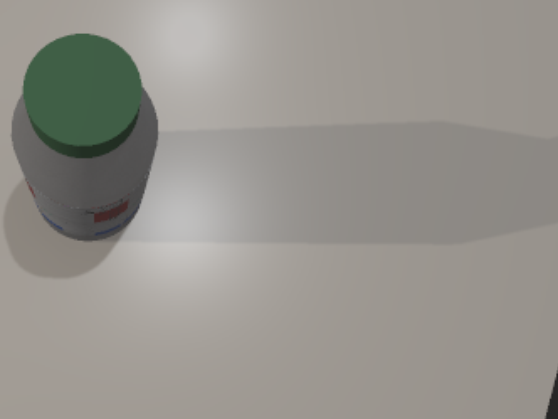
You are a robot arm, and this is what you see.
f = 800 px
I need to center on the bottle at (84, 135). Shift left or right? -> left
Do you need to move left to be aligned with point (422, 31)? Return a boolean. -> false
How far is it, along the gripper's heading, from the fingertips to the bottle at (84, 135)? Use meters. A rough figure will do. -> ~0.10 meters
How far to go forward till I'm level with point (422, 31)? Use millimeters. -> ~260 millimeters
